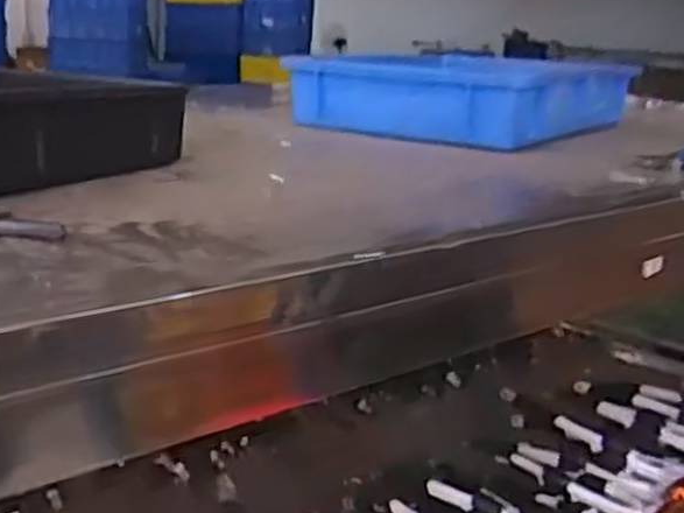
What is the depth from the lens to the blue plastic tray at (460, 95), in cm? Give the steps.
Opposite edges: (290, 91), (624, 111)
Actual size parallel to the image plane ≈ 39.4 cm
Size in the image = √((624 - 290)² + (111 - 91)²) = 335 px
Focal length ≈ 900 px
Distance = focal length × actual size / size in the image = 900 × 39.4 / 335 = 105.9 cm
